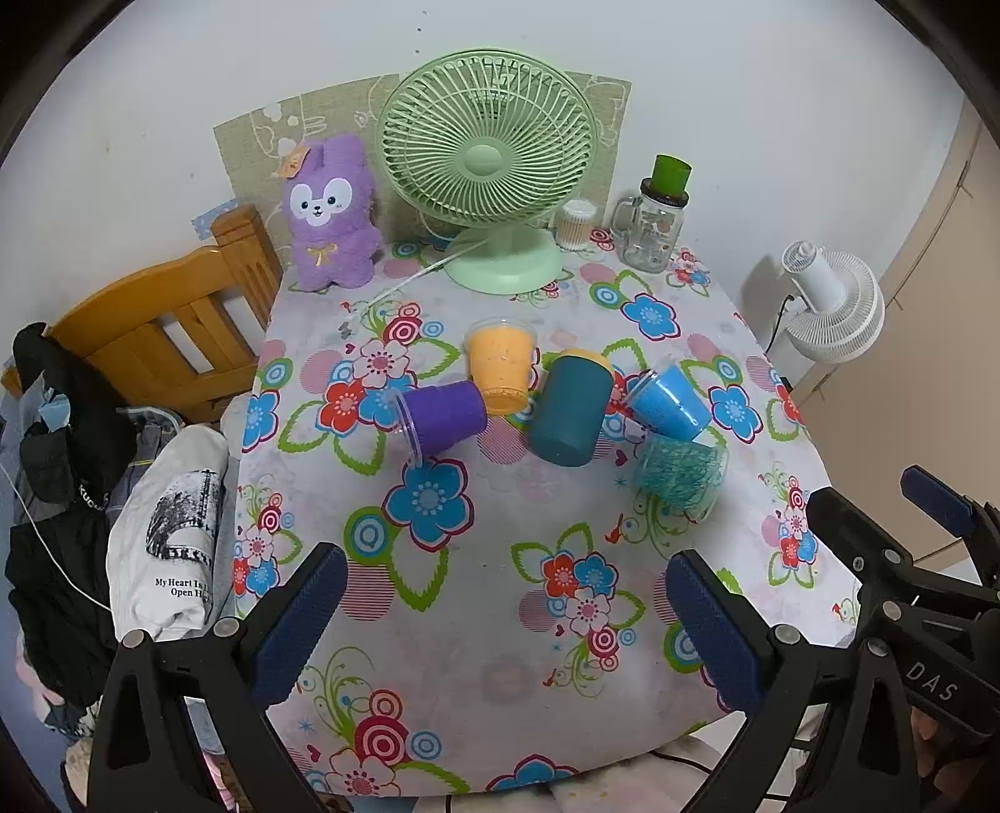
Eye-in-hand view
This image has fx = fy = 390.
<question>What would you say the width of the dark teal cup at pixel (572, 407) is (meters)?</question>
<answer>I'd put it at 0.067 m.</answer>
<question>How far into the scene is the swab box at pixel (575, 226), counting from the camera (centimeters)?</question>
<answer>Estimated at 51.6 cm.</answer>
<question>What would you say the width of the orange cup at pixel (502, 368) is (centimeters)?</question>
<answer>That'd be about 6.2 cm.</answer>
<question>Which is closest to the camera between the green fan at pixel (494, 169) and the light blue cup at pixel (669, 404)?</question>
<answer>The green fan is the nearer one.</answer>
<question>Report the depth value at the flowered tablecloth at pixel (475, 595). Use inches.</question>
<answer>Its depth is about 12.4 in.</answer>
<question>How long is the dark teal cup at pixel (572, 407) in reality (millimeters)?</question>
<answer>Approximately 116 mm.</answer>
